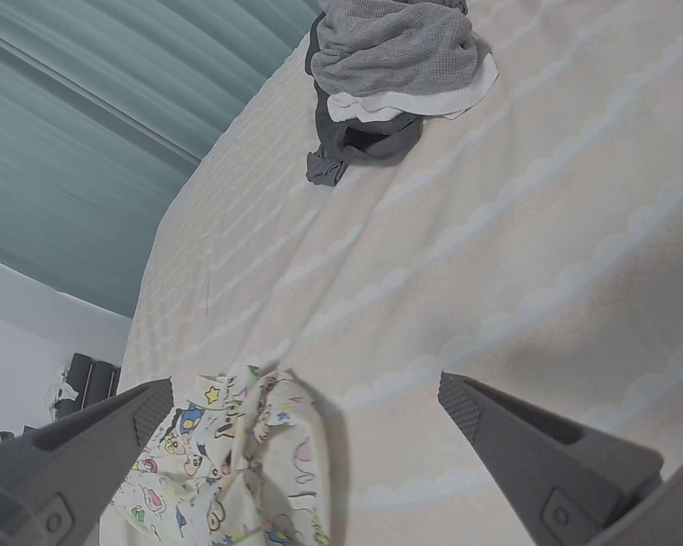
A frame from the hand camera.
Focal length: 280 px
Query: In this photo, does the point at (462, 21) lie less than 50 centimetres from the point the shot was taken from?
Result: Yes.
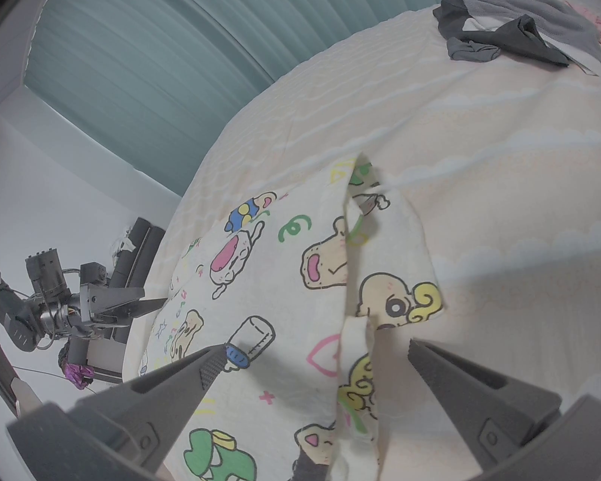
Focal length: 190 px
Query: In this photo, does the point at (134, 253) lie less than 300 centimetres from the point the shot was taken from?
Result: Yes.
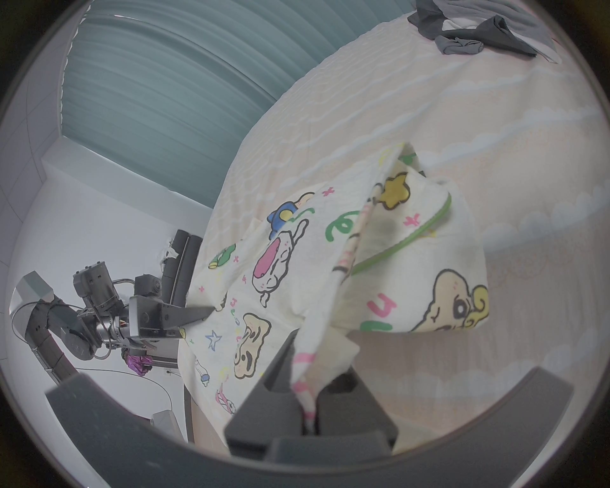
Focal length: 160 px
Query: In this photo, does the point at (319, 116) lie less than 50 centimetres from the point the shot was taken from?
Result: Yes.
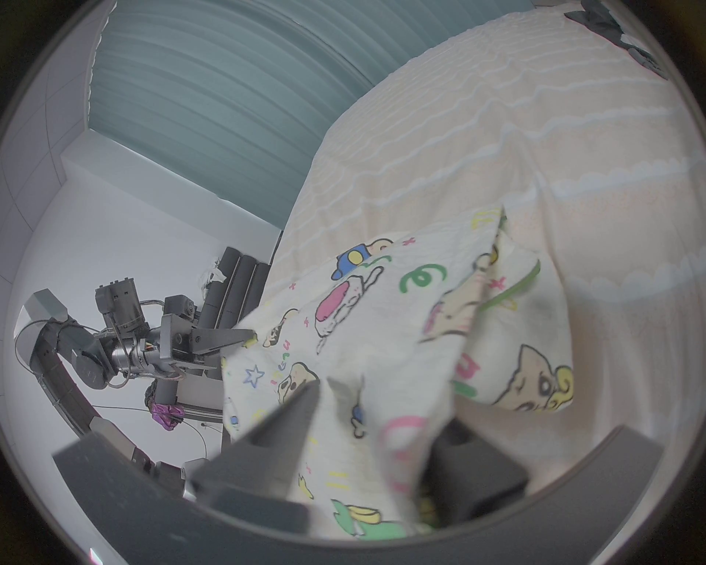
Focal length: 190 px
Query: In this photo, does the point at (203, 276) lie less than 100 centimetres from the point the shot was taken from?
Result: No.
